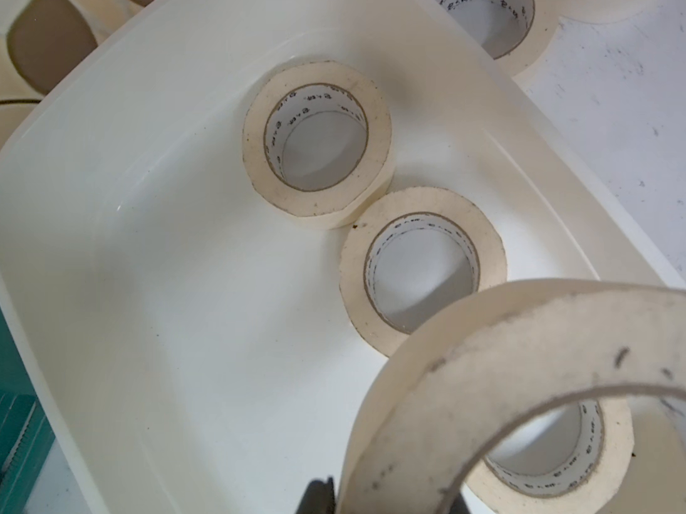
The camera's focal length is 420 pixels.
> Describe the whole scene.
A white plastic bin sits on a pale, speckled surface with several rolls of cream tape inside it, and another roll looms close to the camera. More tape lies outside the bin at the top right. A teal-green object is partly visible at the left edge, and a brown and beige patterned area shows in the top left corner.
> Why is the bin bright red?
The bin isn't red; it's white.
> Which of the spot at (x=525, y=72) or the storage box at pixel (x=174, y=294) is the shorter distance from the camera?
The spot at (x=525, y=72)
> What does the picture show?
Rolls of cream-coloured tape in and around a white plastic bin, with one roll held close to the camera.
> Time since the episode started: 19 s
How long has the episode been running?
19 seconds
> How far is the storage box at pixel (x=174, y=294) located from the spot at (x=594, y=5)? No need to be exact.
395 millimetres
> Determine the distance from the spot at (x=680, y=126) to the spot at (x=82, y=86). No need to be exact.
434 millimetres
> Depth of the spot at (x=129, y=265) minus depth of the spot at (x=594, y=5)? No need to be exact.
61 millimetres
